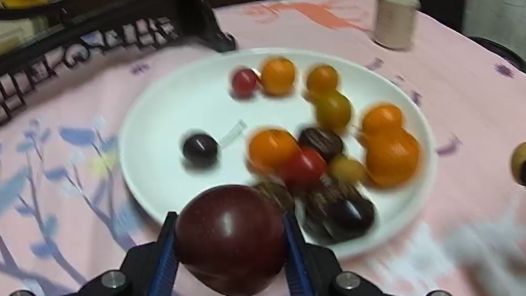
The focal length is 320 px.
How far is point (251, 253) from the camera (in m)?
0.094
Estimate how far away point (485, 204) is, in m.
0.202
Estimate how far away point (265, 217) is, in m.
0.101
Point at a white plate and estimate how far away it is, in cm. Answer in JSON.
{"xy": [193, 100], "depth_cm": 31.8}
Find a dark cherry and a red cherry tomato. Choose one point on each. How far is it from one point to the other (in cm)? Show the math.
Dark cherry: pixel (230, 239), depth ≈ 9.3 cm
Red cherry tomato: pixel (305, 168), depth ≈ 20.8 cm
Difference across the image ≈ 5.2 cm
Depth difference = 20.8 - 9.3 = 11.5 cm
Straight-line distance = sqrt(difference across the image^2 + depth difference^2) = sqrt(5.2^2 + 11.5^2) = 12.6 cm
